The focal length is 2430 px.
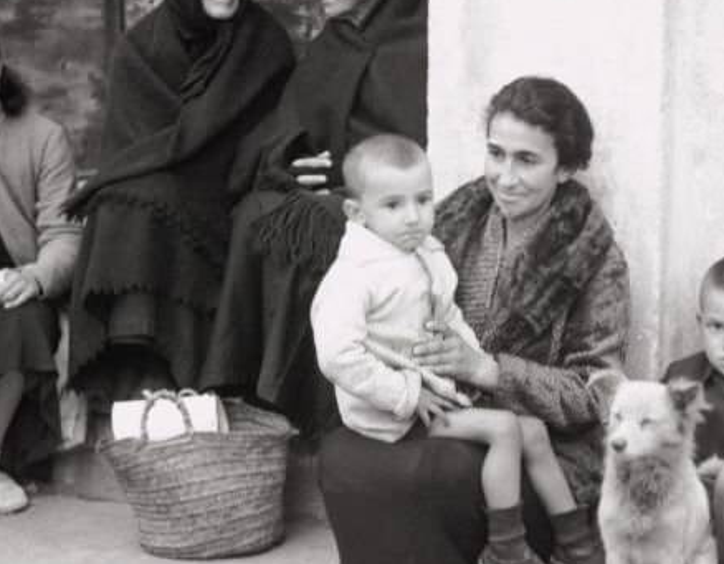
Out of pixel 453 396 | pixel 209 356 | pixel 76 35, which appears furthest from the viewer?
pixel 76 35

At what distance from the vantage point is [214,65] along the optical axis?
22.8 feet

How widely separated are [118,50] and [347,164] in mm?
1769

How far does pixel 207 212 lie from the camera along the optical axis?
681cm

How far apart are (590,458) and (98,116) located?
12.2 feet

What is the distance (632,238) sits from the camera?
5.97m

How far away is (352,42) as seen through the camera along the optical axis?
6834mm

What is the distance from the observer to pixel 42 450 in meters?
7.04

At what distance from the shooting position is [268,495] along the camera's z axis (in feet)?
20.9

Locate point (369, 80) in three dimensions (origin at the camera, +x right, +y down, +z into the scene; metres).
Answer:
(0.02, -0.56, 6.75)

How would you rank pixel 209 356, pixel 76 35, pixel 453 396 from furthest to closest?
pixel 76 35
pixel 209 356
pixel 453 396

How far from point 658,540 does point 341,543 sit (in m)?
0.77

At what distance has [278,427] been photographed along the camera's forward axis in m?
6.48

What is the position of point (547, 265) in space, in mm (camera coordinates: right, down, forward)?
(441, -39, 5753)

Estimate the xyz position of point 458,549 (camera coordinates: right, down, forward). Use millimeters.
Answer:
(222, 614, 5551)

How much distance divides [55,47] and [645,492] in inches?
167

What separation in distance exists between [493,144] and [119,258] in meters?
1.38

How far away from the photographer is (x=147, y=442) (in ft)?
20.5

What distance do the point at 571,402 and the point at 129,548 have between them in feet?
4.82

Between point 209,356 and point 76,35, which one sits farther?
point 76,35

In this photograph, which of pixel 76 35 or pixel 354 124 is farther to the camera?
pixel 76 35

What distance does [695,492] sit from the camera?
5.38 meters

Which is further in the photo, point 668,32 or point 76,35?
point 76,35
